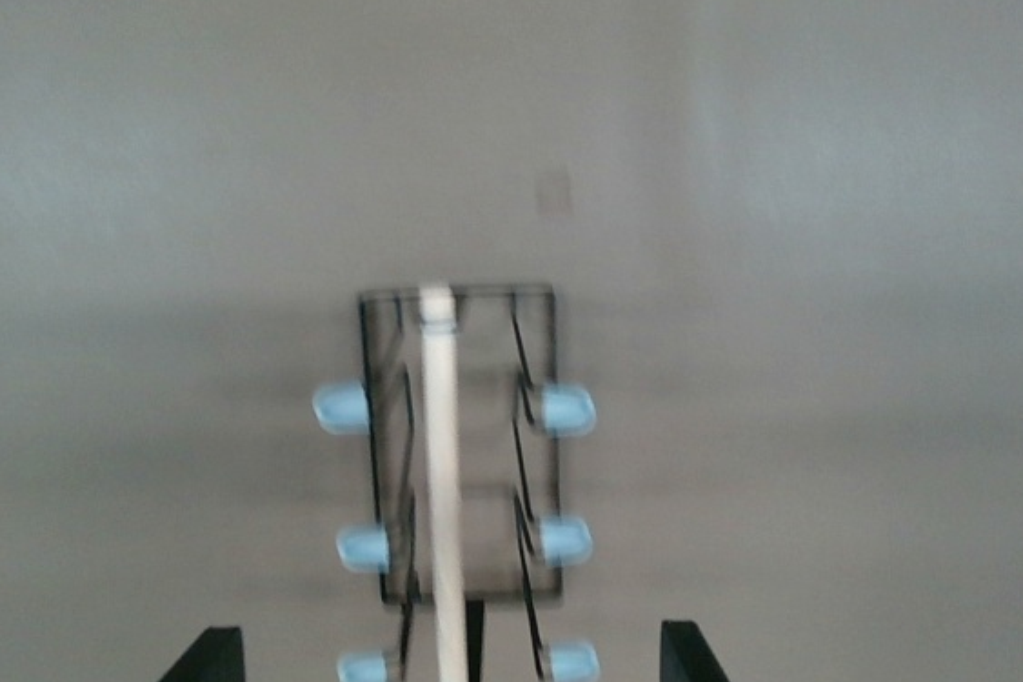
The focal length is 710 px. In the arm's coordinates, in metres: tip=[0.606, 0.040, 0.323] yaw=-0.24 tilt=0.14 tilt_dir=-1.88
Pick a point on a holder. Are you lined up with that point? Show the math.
Holder: at (453, 490)
Where the gripper would land: (488, 355)
Gap right in the picture ≈ -0.012 m
Gap up in the picture ≈ -0.025 m
Picture right, in the arm's axes = (cos(yaw), sin(yaw)) = (cos(-0.24), sin(-0.24)) = (0.971, -0.238)
Picture up, in the arm's axes = (-sin(yaw), cos(yaw)) = (0.238, 0.971)
Move = gap right × picture right + gap up × picture up = -0.012 × (0.971, -0.238) + (-0.025) × (0.238, 0.971) = (-0.018, -0.021) m
New position = tip + move = (0.606, 0.040) + (-0.018, -0.021) = (0.588, 0.019) m
Distance to move = √((-0.018)² + (-0.021)²) = 0.028 m
Lined up (within 0.02 m)? 0.028 ≥ 0.02, so no
